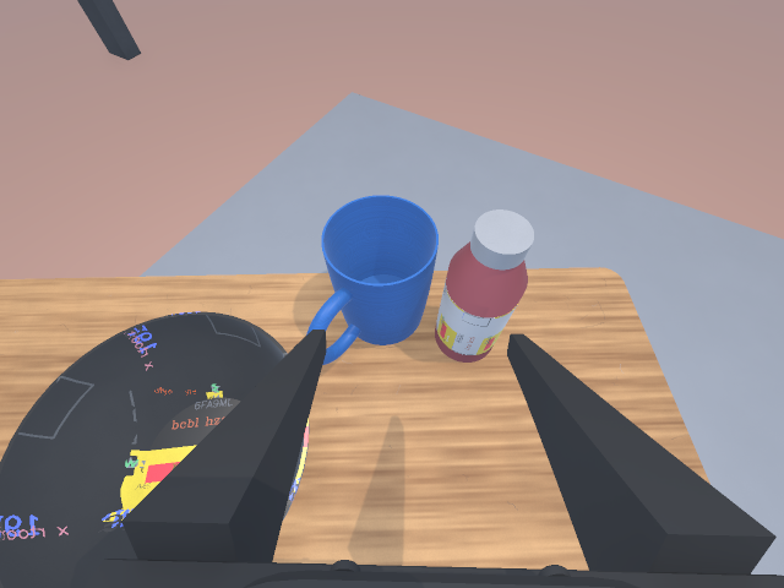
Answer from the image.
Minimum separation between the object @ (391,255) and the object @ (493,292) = 0.9 centimeters
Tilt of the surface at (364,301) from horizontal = 89 degrees
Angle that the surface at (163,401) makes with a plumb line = 42 degrees
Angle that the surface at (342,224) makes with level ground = 90 degrees
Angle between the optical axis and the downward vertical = 32 degrees
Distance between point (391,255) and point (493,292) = 11.4 centimeters
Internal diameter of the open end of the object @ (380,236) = 6.9 centimeters
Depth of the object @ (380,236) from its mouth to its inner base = 8.7 centimeters
